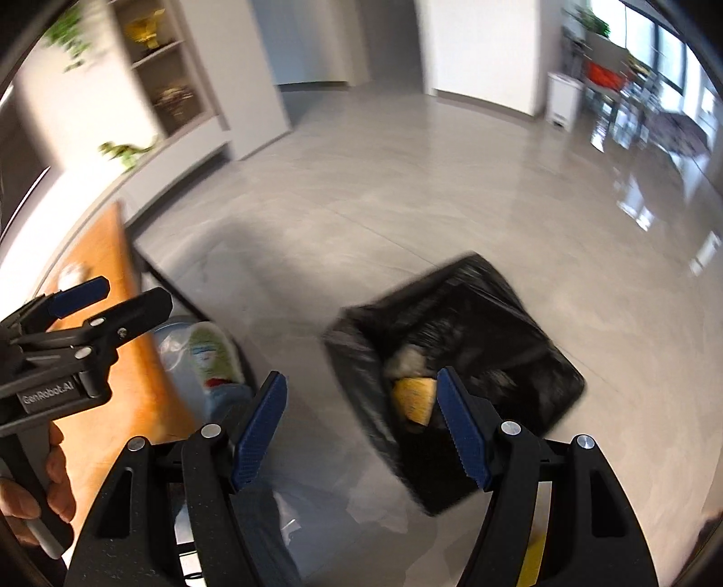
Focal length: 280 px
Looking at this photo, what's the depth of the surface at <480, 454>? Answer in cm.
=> Around 6.7 cm.
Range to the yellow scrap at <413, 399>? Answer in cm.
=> Estimated at 50.2 cm.
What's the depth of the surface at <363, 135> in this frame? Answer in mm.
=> It's 1240 mm away.
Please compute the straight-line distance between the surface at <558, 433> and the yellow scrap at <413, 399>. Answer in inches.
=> Looks like 13.9 in.
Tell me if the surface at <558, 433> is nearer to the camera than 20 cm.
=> No
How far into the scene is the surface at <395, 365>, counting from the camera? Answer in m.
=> Close to 0.565 m.
